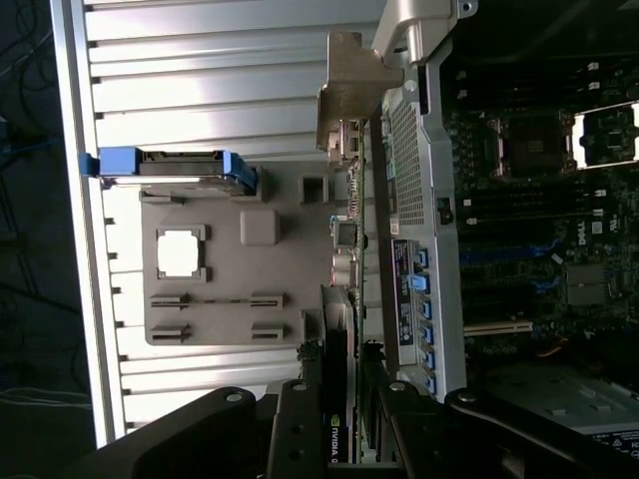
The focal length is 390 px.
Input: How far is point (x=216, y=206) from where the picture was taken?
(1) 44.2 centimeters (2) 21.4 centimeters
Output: 1
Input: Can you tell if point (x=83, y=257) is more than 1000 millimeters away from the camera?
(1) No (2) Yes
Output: 1
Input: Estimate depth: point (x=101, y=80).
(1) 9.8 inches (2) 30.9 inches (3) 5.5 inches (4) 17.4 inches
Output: 4
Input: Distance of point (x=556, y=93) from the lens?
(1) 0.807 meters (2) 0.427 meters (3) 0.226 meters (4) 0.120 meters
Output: 2
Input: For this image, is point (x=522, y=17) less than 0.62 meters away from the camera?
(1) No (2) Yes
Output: 2
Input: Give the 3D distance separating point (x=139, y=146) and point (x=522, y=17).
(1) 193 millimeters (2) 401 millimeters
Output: 2
